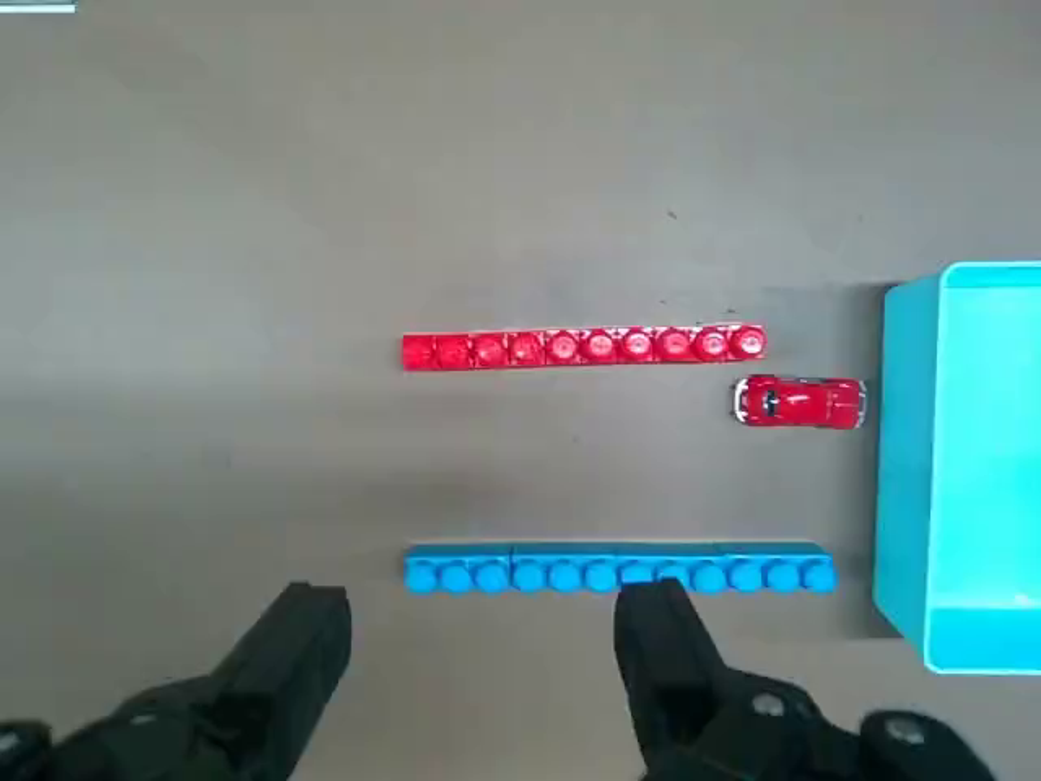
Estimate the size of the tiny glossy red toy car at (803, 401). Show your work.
Actual size ~ 11.0 cm
Endpoints: (734, 399), (865, 404)
Size in pixels = sqrt((865 - 734)**2 + (404 - 399)**2) = 131 px
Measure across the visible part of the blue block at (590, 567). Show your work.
Actual size ~ 37.5 cm
Endpoints: (405, 567), (833, 567)
Size in pixels = 833 - 405 = 428 px
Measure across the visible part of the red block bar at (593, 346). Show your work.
Actual size ~ 30.4 cm
Endpoints: (402, 352), (764, 341)
Size in pixels = sqrt((764 - 402)**2 + (352 - 341)**2) = 362 px
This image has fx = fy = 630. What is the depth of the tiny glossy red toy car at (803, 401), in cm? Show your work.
Distance = focal length * actual size / size in pixels = 630 * 11.0 / 131 = 52.9 cm
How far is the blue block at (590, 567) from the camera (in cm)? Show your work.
Distance = focal length * actual size / size in pixels = 630 * 37.5 / 428 = 55.2 cm
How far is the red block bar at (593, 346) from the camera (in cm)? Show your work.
Distance = focal length * actual size / size in pixels = 630 * 30.4 / 362 = 52.9 cm
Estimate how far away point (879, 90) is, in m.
0.544
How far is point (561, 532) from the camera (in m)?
0.591
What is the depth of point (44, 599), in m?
0.619
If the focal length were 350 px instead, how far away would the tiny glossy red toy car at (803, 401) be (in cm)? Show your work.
Distance = focal length * actual size / size in pixels = 350 * 11.0 / 131 = 29.4 cm
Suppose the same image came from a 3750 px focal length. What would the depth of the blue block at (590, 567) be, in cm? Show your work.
Distance = focal length * actual size / size in pixels = 3750 * 37.5 / 428 = 328.6 cm
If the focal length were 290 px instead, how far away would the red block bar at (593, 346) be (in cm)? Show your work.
Distance = focal length * actual size / size in pixels = 290 * 30.4 / 362 = 24.4 cm
